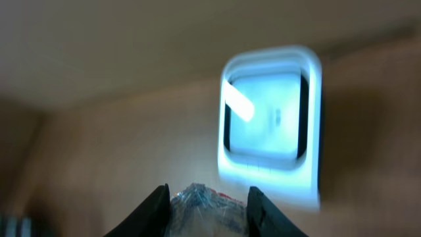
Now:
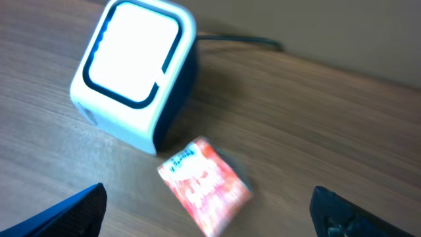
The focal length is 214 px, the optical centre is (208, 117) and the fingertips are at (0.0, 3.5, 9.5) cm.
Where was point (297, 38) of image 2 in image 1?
out of view
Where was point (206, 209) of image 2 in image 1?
out of view
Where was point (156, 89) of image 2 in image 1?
[305, 141]
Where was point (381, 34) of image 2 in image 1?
out of view
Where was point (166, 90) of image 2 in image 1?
[315, 139]
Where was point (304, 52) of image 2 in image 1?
out of view
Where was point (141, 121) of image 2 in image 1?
[302, 178]
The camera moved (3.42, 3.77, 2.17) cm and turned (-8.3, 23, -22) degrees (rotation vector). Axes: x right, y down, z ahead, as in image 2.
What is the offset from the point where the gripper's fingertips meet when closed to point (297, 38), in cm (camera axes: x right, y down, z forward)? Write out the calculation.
Match in image 1: out of view, so can't triangulate
Depth by eye: about 24.1 cm
Right of the camera = (x - centre x) * depth / focal length = (297 - 208) * 24.1 / 214 = 10.0 cm
Down from the camera = (y - centre y) * depth / focal length = (38 - 117) * 24.1 / 214 = -8.9 cm
Offset = (right, down, depth) - fingertips = (10.0, -8.9, 24.1) - (0.0, 3.5, 9.5) = (10.0, -12.4, 14.6) cm
Between the fingers? no
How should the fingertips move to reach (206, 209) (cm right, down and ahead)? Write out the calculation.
Match in image 1: out of view, so can't triangulate
Depth by eye: about 18.2 cm
Right of the camera = (x - centre x) * depth / focal length = (206 - 208) * 18.2 / 214 = -0.2 cm
Down from the camera = (y - centre y) * depth / focal length = (209 - 117) * 18.2 / 214 = 7.8 cm
Offset = (right, down, depth) - fingertips = (-0.2, 7.8, 18.2) - (0.0, 3.5, 9.5) = (-0.2, 4.3, 8.7) cm
Between the fingers? no
